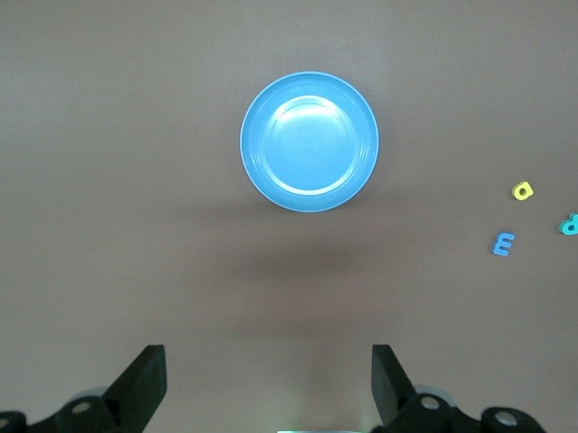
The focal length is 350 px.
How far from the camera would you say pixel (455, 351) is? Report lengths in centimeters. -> 60.3 cm
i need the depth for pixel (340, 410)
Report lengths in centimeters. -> 64.1 cm
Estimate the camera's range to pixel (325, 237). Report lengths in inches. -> 21.9 in
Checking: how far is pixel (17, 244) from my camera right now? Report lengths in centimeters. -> 57.6 cm
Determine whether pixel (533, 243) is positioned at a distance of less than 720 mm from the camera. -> Yes
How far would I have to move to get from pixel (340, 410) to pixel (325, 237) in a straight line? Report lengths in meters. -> 0.337 m
